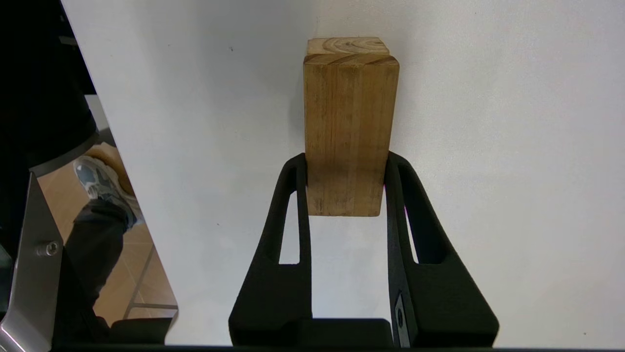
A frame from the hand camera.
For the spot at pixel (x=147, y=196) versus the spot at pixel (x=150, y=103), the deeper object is the spot at pixel (x=147, y=196).
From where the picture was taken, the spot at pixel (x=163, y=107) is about 16 centimeters away.
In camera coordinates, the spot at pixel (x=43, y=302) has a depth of 21 centimeters.
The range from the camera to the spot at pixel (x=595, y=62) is 15 centimeters.
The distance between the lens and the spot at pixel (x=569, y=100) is 16 centimeters.
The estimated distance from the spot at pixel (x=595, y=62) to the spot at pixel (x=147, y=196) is 25 centimeters.
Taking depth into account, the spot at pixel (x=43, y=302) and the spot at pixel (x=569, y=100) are 34 centimeters apart.
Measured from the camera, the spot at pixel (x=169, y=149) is 17 centimeters away.
